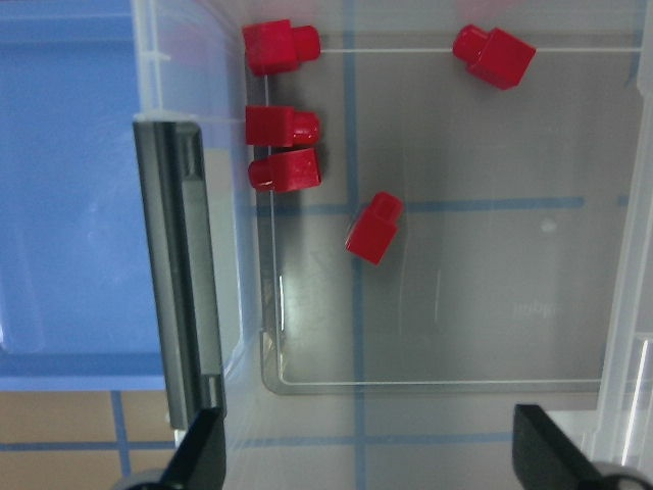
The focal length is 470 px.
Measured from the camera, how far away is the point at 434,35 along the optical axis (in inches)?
15.27

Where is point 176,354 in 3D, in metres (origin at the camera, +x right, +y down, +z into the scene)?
(-0.087, 0.061, 0.267)

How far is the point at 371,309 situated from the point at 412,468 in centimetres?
17.3

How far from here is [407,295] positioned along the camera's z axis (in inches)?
17.16

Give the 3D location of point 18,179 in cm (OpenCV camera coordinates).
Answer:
(-27.2, -5.9, 41.4)

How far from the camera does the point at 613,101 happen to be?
1.304 feet

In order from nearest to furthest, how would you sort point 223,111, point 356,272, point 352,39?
point 223,111 → point 352,39 → point 356,272

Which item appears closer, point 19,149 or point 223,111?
point 223,111

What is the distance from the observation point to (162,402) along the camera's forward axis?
0.463 meters

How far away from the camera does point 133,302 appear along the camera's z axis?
1.440 feet

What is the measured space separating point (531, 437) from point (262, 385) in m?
0.353

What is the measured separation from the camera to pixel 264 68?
366 mm

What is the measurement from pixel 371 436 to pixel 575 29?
40.7 centimetres

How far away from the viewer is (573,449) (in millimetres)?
117

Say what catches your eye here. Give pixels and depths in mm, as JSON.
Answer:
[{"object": "red block", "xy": [280, 47], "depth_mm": 355}]

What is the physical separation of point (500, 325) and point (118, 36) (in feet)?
1.369

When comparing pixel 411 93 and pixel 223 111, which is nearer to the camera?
pixel 223 111

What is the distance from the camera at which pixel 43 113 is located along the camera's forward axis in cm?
40.2
